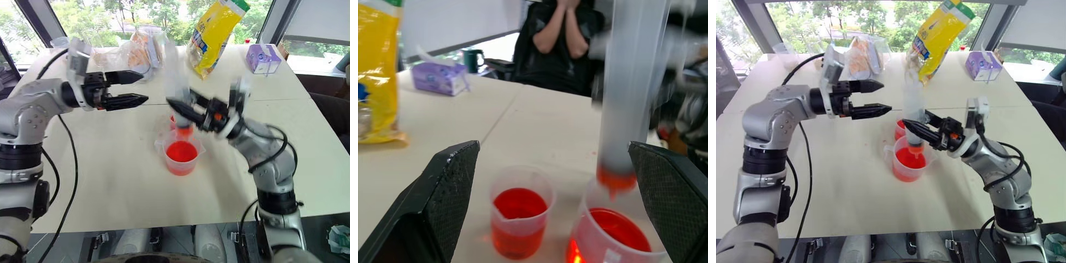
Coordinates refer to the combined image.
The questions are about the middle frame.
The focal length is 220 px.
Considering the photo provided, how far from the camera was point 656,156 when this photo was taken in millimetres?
78

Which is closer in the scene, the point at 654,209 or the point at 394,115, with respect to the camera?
the point at 654,209

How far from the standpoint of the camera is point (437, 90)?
23.00 inches

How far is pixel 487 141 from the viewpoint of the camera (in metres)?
0.444

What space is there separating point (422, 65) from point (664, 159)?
2.078 feet

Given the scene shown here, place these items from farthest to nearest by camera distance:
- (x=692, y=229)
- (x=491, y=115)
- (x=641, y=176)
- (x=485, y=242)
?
1. (x=491, y=115)
2. (x=485, y=242)
3. (x=641, y=176)
4. (x=692, y=229)

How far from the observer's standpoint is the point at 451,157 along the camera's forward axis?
0.074m

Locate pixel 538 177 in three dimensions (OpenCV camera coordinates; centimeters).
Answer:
(0.8, 5.3, 26.5)

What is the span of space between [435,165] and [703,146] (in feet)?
1.072

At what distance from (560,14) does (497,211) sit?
1106 millimetres

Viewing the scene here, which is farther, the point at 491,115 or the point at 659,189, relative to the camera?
the point at 491,115

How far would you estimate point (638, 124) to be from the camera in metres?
0.145

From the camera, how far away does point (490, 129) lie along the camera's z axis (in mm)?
484

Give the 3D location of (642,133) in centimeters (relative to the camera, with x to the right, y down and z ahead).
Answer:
(7.7, 0.0, 15.0)

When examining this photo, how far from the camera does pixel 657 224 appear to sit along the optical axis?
7.8 cm

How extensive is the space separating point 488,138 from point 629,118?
0.347 metres

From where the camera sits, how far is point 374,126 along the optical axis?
37.2cm
